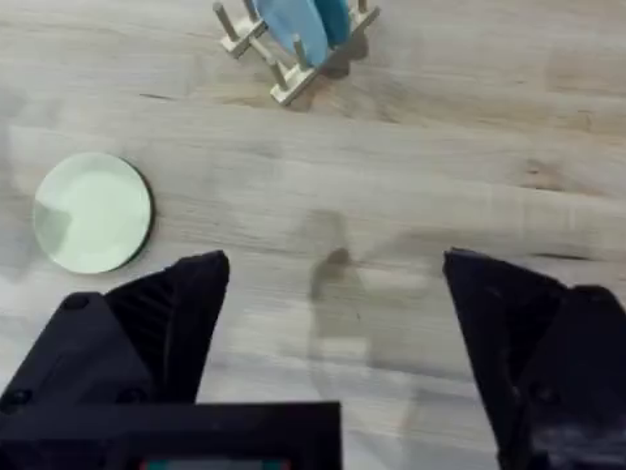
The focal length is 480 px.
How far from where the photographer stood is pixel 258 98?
45.4cm

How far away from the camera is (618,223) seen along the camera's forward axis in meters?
0.413

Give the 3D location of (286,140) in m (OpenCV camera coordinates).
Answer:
(-0.025, -0.089, 0.449)

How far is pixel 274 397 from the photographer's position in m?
0.438

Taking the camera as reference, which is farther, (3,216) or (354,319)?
(3,216)

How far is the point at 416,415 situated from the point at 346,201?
20.2 cm

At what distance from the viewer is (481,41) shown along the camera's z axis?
0.435 metres

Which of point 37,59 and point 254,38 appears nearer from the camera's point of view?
point 254,38

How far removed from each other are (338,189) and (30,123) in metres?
0.310

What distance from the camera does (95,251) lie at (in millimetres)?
462

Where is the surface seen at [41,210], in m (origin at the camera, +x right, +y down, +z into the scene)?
(-0.262, -0.023, 0.471)

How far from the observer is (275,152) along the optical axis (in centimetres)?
45.0

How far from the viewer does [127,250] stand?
459 millimetres

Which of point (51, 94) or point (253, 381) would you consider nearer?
point (253, 381)

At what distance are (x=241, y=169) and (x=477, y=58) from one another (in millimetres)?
243

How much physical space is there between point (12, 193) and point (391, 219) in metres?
0.367

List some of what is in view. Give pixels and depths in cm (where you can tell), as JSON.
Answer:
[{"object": "rack", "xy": [282, 59]}, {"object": "plate", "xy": [93, 213], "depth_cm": 46.5}]

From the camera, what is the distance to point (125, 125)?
46.7cm
